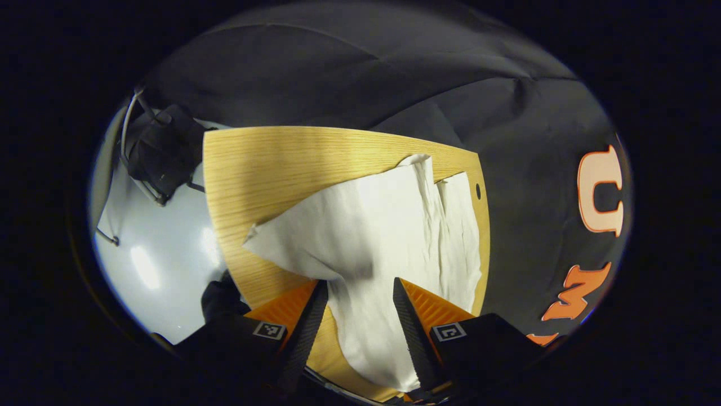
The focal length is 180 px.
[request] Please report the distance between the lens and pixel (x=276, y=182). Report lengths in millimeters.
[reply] ~124 mm
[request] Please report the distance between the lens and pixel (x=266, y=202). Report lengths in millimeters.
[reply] ~118 mm
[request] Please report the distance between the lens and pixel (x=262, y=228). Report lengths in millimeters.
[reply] ~113 mm
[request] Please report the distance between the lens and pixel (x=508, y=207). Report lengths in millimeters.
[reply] ~531 mm
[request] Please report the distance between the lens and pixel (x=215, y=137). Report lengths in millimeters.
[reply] ~91 mm
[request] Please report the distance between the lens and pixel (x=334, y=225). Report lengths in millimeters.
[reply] ~151 mm
